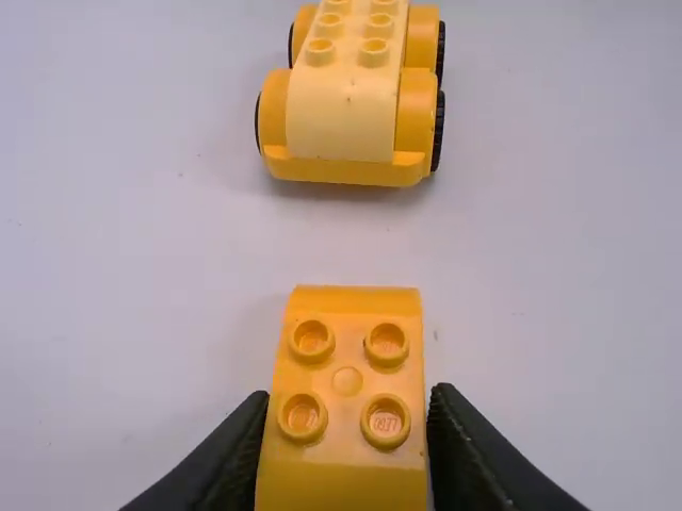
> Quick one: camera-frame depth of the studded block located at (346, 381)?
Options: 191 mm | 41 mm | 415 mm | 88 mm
88 mm
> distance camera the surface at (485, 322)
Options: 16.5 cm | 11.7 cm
11.7 cm
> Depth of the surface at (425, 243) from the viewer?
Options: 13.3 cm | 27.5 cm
13.3 cm
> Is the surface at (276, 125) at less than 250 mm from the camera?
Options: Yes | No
Yes
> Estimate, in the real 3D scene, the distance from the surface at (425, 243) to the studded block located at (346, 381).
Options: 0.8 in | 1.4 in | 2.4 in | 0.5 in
2.4 in
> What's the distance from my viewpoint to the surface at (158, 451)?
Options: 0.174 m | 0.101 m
0.101 m
